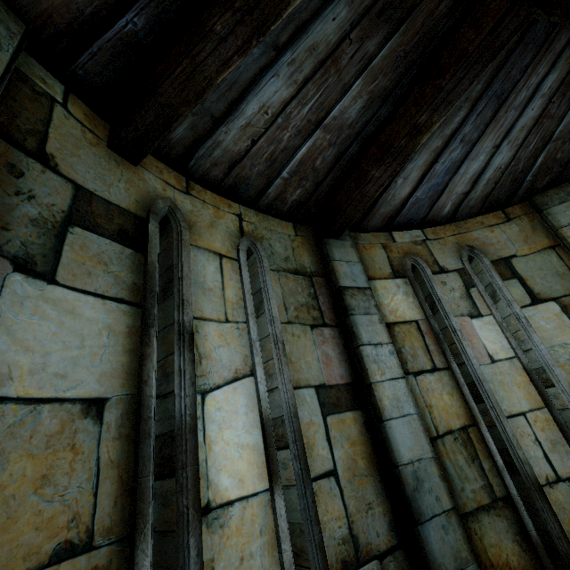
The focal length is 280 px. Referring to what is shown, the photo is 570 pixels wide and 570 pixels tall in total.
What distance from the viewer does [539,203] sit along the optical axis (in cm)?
422

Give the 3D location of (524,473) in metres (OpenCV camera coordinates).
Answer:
(2.44, 1.92, 2.91)

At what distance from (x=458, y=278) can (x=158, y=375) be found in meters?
4.00

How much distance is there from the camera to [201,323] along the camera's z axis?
2.19 m

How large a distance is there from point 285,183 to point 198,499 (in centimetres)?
284

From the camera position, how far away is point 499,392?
3312mm

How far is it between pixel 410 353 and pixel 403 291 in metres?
0.86

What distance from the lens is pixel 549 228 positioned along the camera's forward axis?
4102 mm

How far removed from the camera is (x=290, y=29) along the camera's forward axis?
1.99 m

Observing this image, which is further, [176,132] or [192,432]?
[176,132]

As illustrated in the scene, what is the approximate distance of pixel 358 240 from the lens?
4.16m

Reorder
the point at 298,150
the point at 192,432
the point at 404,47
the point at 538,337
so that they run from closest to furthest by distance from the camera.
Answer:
the point at 192,432, the point at 404,47, the point at 298,150, the point at 538,337

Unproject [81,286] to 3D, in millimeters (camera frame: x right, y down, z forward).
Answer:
(-1132, 7, 1585)

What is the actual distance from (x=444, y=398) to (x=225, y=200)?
3.30 metres

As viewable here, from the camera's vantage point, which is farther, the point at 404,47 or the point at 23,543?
the point at 404,47

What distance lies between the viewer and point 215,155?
8.88ft

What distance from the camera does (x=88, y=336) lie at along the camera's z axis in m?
1.51

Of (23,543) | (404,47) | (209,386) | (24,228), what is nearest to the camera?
(23,543)

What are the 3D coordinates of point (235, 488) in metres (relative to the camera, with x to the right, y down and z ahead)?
(-0.31, 1.28, 1.79)

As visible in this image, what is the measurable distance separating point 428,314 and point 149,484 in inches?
136

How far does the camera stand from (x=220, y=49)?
178 cm

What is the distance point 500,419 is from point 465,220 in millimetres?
2890

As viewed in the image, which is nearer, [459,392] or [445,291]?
[459,392]
